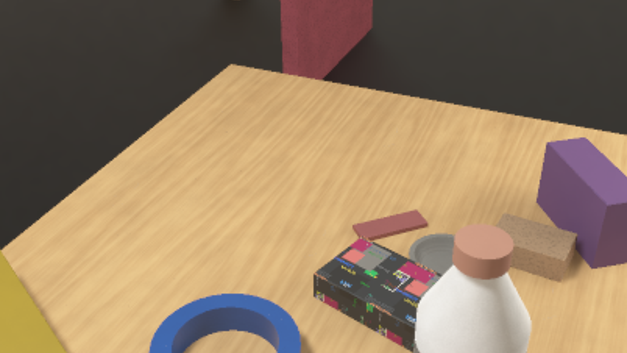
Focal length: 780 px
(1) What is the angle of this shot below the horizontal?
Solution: about 33°
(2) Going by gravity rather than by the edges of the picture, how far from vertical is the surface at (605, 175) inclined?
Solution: about 90°
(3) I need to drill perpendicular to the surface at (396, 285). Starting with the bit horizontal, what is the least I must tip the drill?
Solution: about 90°
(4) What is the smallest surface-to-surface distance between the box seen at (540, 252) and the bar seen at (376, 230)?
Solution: about 61 mm
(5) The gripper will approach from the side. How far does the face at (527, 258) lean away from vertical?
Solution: about 1°
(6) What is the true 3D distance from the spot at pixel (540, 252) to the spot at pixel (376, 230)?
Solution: about 142 mm
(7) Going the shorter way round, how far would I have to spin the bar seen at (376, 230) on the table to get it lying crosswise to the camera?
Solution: about 21°
